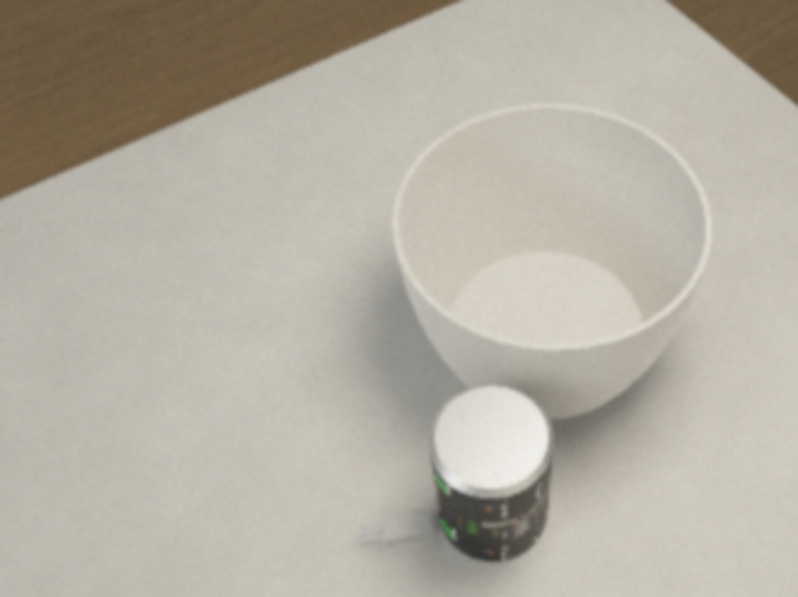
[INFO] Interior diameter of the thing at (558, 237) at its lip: 202 mm
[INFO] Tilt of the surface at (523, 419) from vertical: 89°
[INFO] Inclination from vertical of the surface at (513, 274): 90°
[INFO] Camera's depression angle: 54°
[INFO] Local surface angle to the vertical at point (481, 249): 20°
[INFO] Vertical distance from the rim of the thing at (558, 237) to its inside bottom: 134 mm
